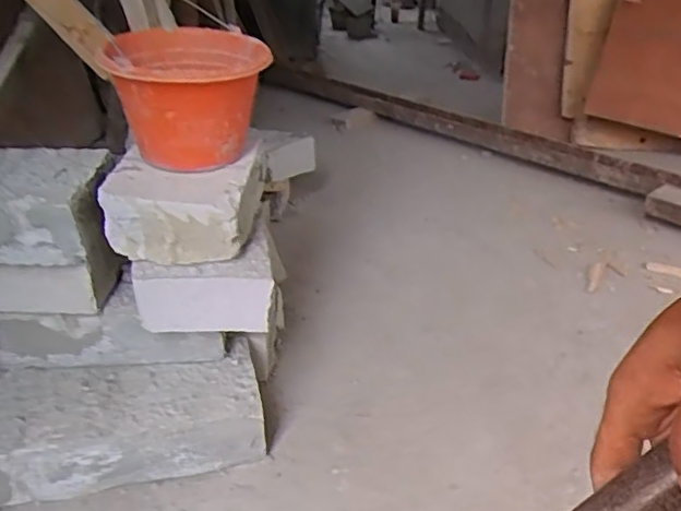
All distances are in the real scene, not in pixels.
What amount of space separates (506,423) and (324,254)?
65.6 cm

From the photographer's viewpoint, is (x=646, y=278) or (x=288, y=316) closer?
(x=288, y=316)

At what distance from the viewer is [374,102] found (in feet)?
9.020

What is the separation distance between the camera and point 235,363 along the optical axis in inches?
41.05

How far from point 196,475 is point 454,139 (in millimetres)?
1720

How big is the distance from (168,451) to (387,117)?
1.861 meters

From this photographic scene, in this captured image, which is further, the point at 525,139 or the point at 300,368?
the point at 525,139

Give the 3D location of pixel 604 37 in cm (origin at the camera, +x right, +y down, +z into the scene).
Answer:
(90.0, -74.3, 218.9)

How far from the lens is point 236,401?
3.143 feet

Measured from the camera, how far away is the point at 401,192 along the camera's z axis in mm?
1989

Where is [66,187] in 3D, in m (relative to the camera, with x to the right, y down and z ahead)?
(-0.388, -0.096, 0.905)

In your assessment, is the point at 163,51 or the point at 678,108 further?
the point at 678,108

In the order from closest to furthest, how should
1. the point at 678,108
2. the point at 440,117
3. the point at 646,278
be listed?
the point at 646,278, the point at 678,108, the point at 440,117

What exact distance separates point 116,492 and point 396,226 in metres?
1.081

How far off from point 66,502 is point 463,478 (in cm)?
58.7

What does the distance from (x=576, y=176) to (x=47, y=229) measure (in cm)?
161.3

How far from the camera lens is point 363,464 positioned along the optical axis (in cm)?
101.7

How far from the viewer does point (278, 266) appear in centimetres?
152.8

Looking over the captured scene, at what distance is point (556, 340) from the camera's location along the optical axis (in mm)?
1274

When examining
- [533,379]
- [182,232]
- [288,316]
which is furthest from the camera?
[288,316]

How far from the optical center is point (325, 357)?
1.248 meters

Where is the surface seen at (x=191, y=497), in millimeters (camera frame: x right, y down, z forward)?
(-218, 354, 940)

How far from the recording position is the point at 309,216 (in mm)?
1796
